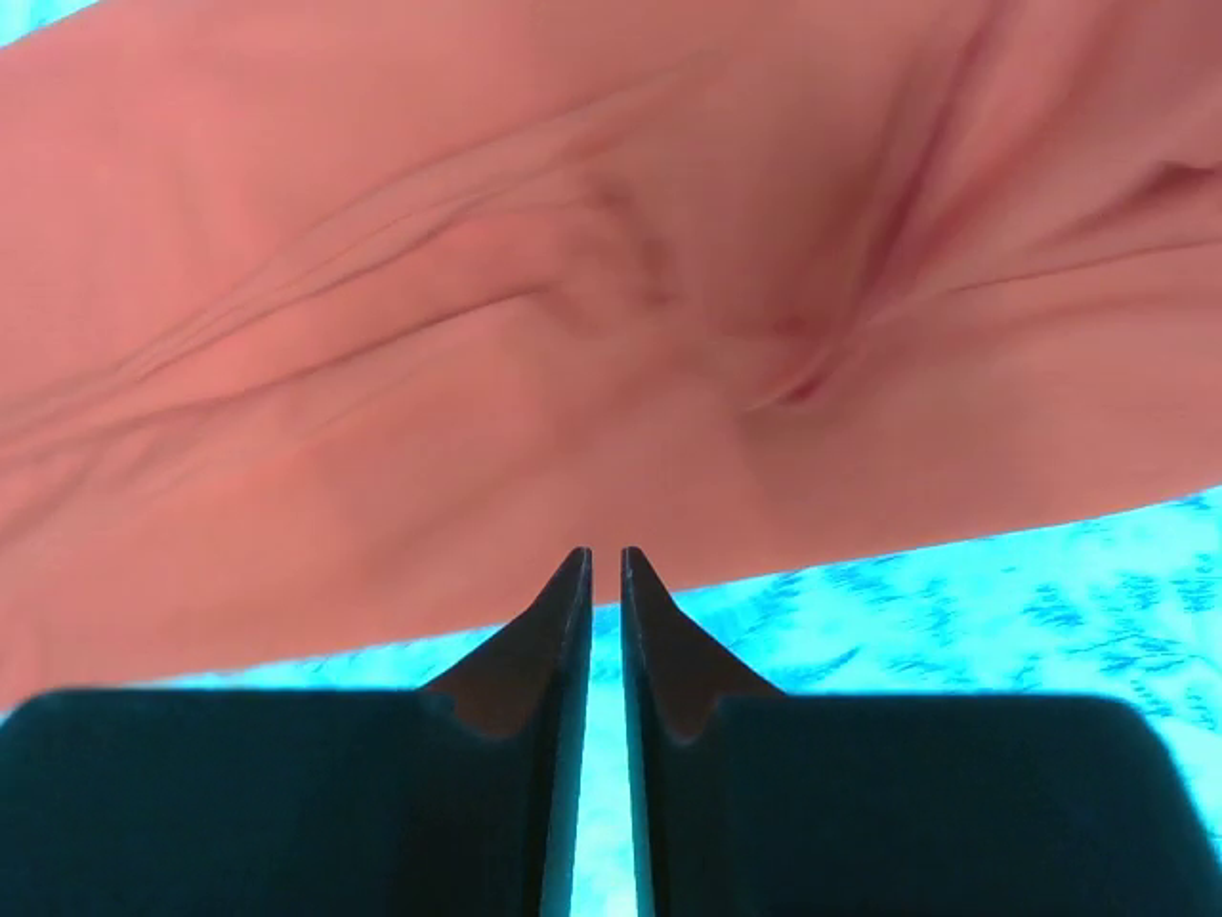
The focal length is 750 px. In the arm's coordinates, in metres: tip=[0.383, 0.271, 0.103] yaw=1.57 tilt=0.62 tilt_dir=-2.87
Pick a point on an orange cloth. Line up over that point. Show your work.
Orange cloth: at (401, 300)
Going straight down, the gripper lands at: (660, 453)
Error right in the picture ≈ -0.081 m
Error up in the picture ≈ 0.045 m
Picture right, in the arm's axes = (cos(yaw), sin(yaw)) = (cos(1.57), sin(1.57)) = (0.001, 1.000)
Picture up, in the arm's axes = (-sin(yaw), cos(yaw)) = (-1.000, 0.001)
Move = error right × picture right + error up × picture up = -0.081 × (0.001, 1.000) + 0.045 × (-1.000, 0.001) = (-0.045, -0.081) m
Goal = tip + move = (0.383, 0.271) + (-0.045, -0.081) = (0.338, 0.190) m
Length of the move = √((-0.045)² + (-0.081)²) = 0.093 m
Lined up to begin with (within 0.02 m)? 0.093 ≥ 0.02, so no
